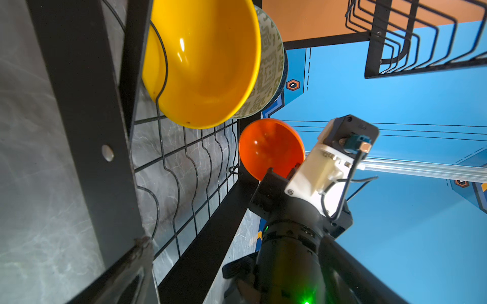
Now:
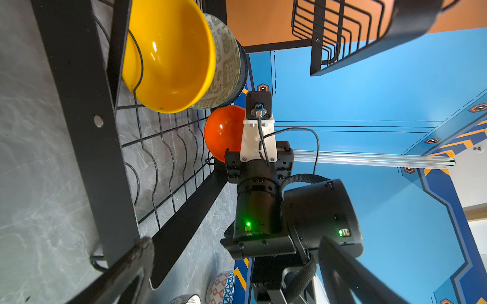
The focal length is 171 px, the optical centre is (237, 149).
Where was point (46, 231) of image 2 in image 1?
[52, 256]
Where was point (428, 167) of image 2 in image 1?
[485, 181]
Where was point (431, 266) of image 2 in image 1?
out of view
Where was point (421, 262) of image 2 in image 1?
out of view
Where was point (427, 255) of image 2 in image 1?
out of view
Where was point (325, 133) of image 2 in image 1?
hidden
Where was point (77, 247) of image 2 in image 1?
[89, 271]
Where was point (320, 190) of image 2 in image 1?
moved
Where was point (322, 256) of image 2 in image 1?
on the gripper
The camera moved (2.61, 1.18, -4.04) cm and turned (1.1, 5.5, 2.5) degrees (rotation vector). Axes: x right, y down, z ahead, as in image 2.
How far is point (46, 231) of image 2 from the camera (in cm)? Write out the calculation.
Same point in image 1: (52, 256)
Lens distortion: small, but non-square pixels can throw off triangulation
Depth by eye: about 14.3 cm
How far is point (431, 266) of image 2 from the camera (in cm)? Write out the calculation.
Same point in image 1: out of view, so can't triangulate
Depth by eye: about 66.5 cm
